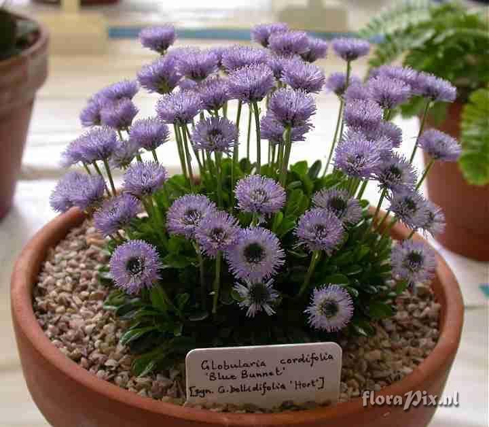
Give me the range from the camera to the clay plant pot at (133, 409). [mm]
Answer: Around 406 millimetres.
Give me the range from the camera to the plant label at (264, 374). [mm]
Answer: Around 417 millimetres.
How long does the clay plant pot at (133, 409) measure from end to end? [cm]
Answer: Around 16.8 centimetres.
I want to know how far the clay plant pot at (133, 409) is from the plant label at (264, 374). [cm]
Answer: Around 5.2 centimetres.
